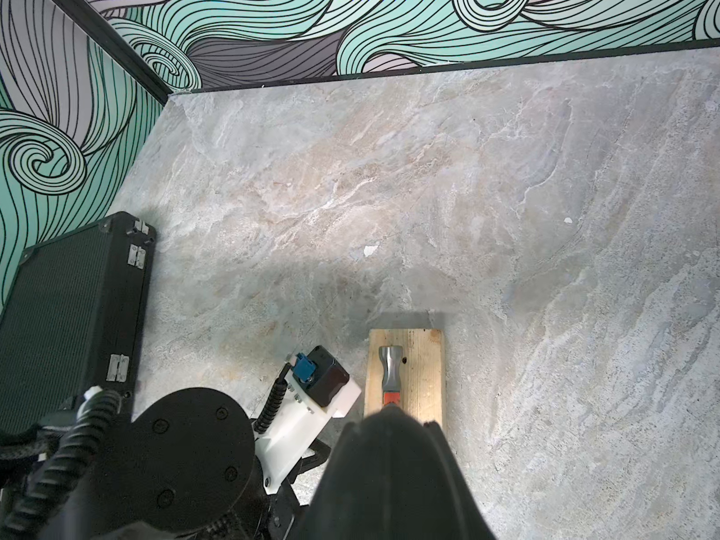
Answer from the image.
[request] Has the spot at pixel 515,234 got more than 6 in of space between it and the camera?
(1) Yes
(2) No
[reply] 1
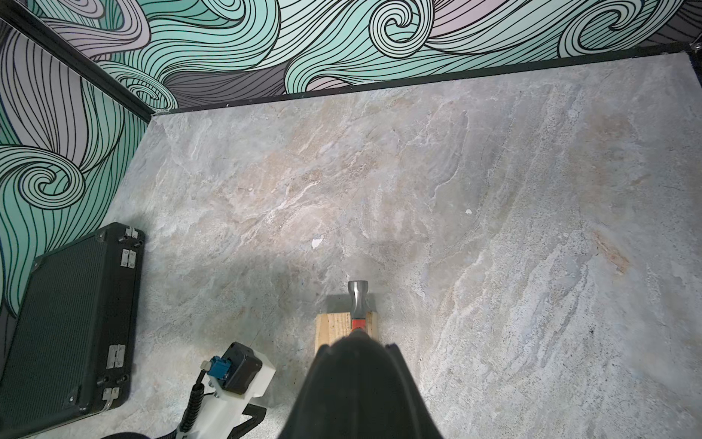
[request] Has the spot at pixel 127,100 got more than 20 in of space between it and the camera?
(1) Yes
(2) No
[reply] 1
